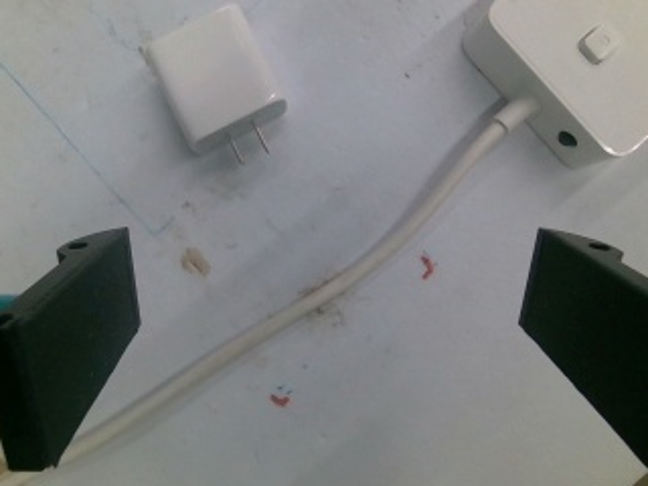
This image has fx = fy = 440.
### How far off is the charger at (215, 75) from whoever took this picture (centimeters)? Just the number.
18.7

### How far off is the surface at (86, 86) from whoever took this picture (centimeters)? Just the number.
21.1

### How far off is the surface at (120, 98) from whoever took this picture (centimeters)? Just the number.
21.2

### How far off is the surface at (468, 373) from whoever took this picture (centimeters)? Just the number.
22.0

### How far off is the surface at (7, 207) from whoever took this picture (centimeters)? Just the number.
20.9

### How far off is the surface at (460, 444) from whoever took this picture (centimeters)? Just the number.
22.0

